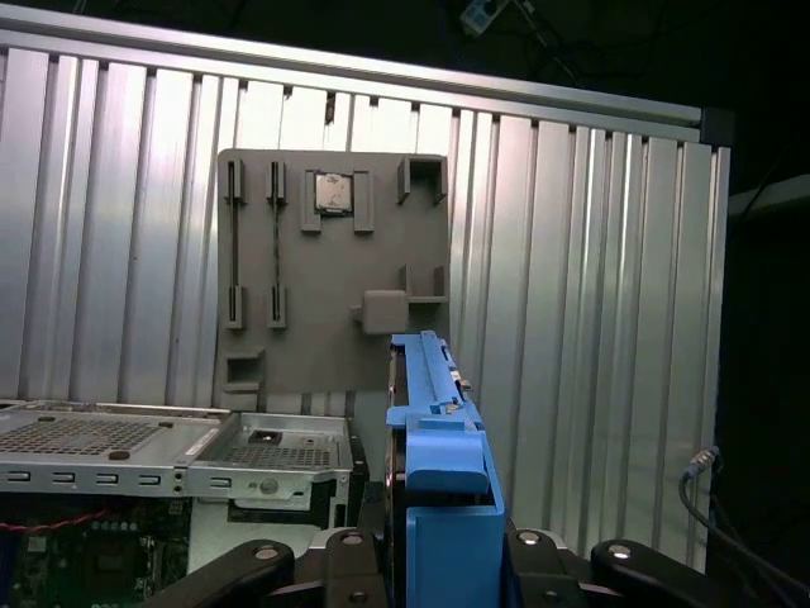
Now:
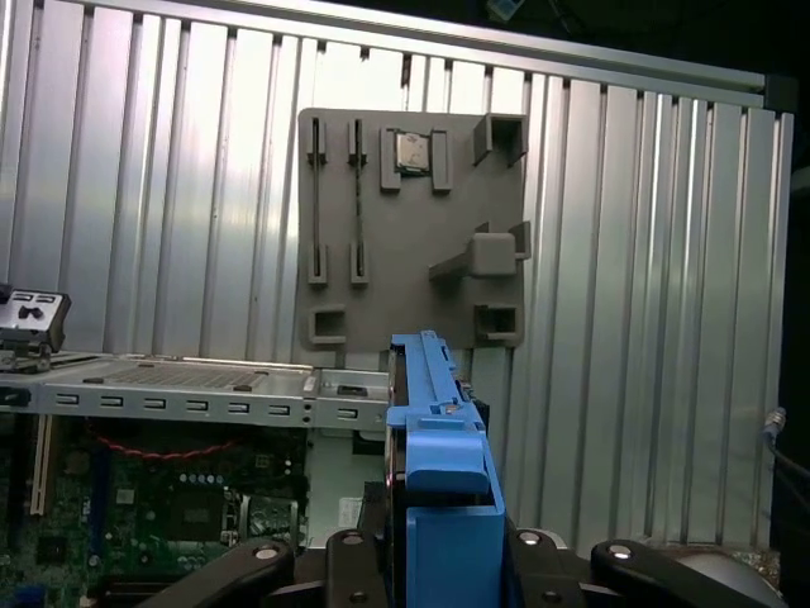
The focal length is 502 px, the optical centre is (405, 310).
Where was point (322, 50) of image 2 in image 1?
[244, 88]
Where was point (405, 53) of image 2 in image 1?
[329, 91]
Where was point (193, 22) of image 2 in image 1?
[110, 62]
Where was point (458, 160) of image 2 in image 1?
[381, 200]
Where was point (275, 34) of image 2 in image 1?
[195, 74]
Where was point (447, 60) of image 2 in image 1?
[372, 97]
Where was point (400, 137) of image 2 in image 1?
[320, 178]
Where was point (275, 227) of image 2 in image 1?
[195, 267]
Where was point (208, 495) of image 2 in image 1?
[121, 543]
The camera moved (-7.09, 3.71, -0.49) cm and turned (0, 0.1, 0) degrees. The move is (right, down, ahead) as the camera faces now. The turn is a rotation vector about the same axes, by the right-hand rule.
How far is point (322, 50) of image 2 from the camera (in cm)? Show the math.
Same point in image 1: (244, 88)
Lens distortion: small
Corrected for the turn = (244, 88) rotated by (0, -0.1, 0) degrees = (243, 88)
Disparity in x = 243 - 322 = -79 px
Pixels from centre = 243 - 405 = -162 px
Depth = (focal length * move right - pixels from centre * move ahead) / disparity = (502 * (-7.09) - (-162) * (-0.49)) / (-79) = (-3559.18 - 79.38) / (-79) = -3638.56 / (-79) = 46.1 cm
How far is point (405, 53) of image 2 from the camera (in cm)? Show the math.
Same point in image 1: (329, 91)
Lens distortion: small
Corrected for the turn = (329, 91) rotated by (0, -0.1, 0) degrees = (328, 91)
Disparity in x = 328 - 405 = -77 px
Pixels from centre = 328 - 405 = -77 px
Depth = (focal length * move right - pixels from centre * move ahead) / disparity = (502 * (-7.09) - (-77) * (-0.49)) / (-77) = (-3559.18 - 37.73) / (-77) = -3596.91 / (-77) = 46.7 cm
